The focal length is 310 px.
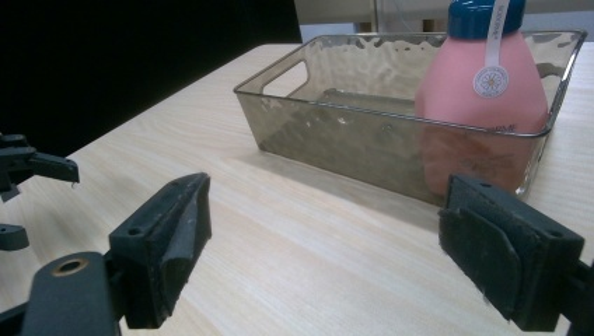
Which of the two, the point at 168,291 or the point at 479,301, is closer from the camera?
the point at 168,291

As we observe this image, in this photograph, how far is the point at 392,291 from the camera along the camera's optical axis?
0.190 meters

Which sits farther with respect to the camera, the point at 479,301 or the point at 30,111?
the point at 30,111

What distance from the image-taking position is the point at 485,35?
0.165 meters

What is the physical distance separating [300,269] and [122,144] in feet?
1.247

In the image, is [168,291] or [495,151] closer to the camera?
[168,291]

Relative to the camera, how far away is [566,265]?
0.062 meters

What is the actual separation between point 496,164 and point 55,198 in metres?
0.480

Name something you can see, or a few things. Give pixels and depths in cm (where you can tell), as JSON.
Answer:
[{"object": "table", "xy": [301, 268], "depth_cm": 22.0}, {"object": "pink bottle", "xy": [482, 84], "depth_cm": 17.1}, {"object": "clear bin", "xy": [336, 133]}]

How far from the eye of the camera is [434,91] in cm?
19.1

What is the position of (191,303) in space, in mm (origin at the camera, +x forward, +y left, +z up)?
(220, 77, -98)

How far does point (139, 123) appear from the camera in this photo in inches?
20.21

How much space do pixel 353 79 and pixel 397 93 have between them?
60 millimetres

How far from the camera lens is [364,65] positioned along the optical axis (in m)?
0.371

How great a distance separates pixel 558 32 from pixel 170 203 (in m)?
0.312

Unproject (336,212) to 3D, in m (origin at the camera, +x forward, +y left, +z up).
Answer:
(0.253, -0.033, -0.037)

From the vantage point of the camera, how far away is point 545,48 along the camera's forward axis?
0.250m

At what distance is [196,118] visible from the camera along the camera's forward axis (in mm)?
472
